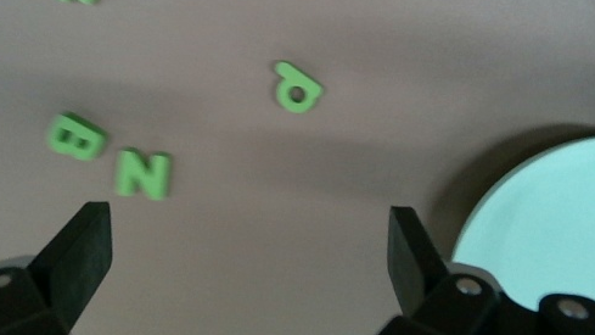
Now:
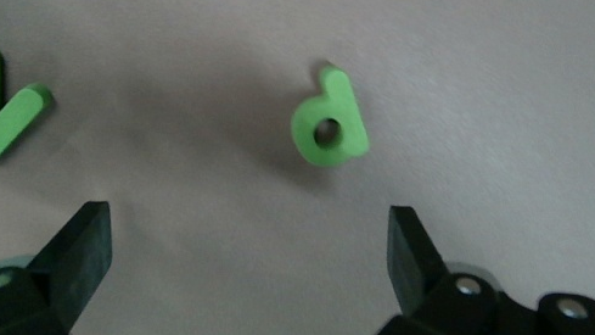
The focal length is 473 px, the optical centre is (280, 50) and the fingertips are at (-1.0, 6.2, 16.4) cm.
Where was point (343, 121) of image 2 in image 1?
[300, 85]
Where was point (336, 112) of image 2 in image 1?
[294, 83]
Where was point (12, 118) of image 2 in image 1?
[157, 171]
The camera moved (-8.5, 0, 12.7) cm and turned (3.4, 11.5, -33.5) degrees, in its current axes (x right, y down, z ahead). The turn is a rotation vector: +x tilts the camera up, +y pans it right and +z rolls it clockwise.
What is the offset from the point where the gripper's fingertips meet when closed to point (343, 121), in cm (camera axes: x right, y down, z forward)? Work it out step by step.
Same point in image 1: (300, 85)
Lens distortion: small
Corrected for the turn = (300, 85) rotated by (-3.4, -11.5, 33.5) degrees = (178, 91)
Parallax in x = 178 - 343 = -165 px
Pixels from centre = 178 - 280 = -102 px
Depth = (focal length * move right - pixels from centre * move ahead) / parallax = (473 * (-8.5) - (-102) * 12.7) / (-165) = (-4020.5 - (-1295.4)) / (-165) = -2725.1 / (-165) = 16.5 cm
Right of the camera = (x - centre x) * depth / focal length = (343 - 280) * 16.5 / 473 = 2.2 cm
Down from the camera = (y - centre y) * depth / focal length = (121 - 50) * 16.5 / 473 = 2.5 cm
Offset = (right, down, depth) - fingertips = (2.2, 2.5, 16.5) - (-1.0, 6.2, 16.4) = (3.2, -3.7, 0.1) cm
Is that point where the fingertips would close? no
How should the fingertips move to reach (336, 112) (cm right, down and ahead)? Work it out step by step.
Same point in image 1: (294, 83)
Lens distortion: small
Corrected for the turn = (294, 83) rotated by (-3.4, -11.5, 33.5) degrees = (174, 86)
Parallax in x = 174 - 336 = -162 px
Pixels from centre = 174 - 280 = -106 px
Depth = (focal length * move right - pixels from centre * move ahead) / parallax = (473 * (-8.5) - (-106) * 12.7) / (-162) = (-4020.5 - (-1346.2)) / (-162) = -2674.3 / (-162) = 16.5 cm
Right of the camera = (x - centre x) * depth / focal length = (336 - 280) * 16.5 / 473 = 2.0 cm
Down from the camera = (y - centre y) * depth / focal length = (112 - 50) * 16.5 / 473 = 2.2 cm
Offset = (right, down, depth) - fingertips = (2.0, 2.2, 16.5) - (-1.0, 6.2, 16.4) = (3.0, -4.0, 0.1) cm
Is that point where the fingertips would close? no
